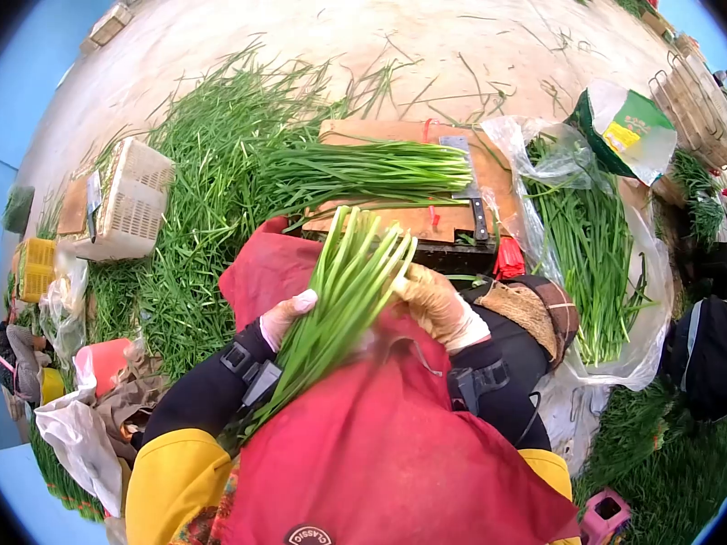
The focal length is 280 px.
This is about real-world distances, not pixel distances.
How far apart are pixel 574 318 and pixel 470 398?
0.912 feet

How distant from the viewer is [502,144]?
500mm

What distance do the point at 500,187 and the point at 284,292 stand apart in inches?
21.09

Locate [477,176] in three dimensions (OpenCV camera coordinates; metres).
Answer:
(0.265, -0.225, 0.589)

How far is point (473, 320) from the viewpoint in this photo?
33.7 centimetres

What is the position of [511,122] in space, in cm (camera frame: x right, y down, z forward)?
(31.9, -32.7, 48.0)

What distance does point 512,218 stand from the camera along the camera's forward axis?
0.56 metres

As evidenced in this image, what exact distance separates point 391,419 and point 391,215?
1.499 feet

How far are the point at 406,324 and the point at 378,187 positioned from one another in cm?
29.2

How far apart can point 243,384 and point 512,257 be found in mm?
564

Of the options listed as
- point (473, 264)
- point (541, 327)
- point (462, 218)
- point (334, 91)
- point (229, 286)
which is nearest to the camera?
point (541, 327)

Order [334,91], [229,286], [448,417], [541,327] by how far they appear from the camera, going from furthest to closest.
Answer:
[334,91] → [229,286] → [541,327] → [448,417]

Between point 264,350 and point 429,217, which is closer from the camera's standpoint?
point 264,350

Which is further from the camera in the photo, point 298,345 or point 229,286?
point 229,286

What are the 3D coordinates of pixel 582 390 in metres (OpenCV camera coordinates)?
(0.870, 0.472, 0.787)

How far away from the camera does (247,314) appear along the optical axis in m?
0.42

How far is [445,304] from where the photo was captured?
0.33 meters

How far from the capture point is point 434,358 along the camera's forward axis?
16.88 inches

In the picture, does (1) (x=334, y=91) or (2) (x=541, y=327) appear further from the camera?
(1) (x=334, y=91)

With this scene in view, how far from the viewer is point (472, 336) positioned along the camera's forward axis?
12.99 inches

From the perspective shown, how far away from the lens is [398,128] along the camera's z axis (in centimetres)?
63.2

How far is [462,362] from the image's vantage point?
352mm

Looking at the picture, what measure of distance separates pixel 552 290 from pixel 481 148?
15.06 inches
